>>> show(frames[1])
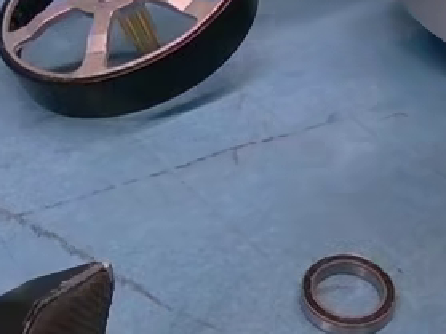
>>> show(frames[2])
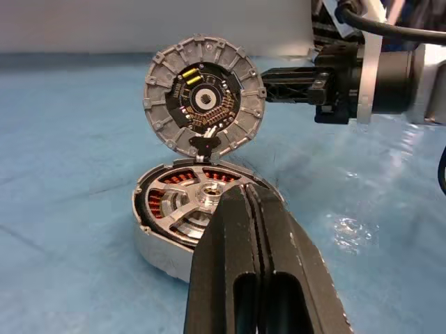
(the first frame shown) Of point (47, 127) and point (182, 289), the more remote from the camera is point (47, 127).
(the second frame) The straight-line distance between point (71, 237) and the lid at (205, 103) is 12.8cm.
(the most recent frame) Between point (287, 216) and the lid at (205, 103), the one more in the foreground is point (287, 216).
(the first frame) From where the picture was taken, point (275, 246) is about 14.9cm away.
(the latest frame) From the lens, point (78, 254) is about 16.0cm away.
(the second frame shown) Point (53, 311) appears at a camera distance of 13.1cm.
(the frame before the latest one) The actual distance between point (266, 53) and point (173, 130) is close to 5.2cm.
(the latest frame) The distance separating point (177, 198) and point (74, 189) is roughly 9.3cm.
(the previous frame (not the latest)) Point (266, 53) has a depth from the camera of 22.3cm.
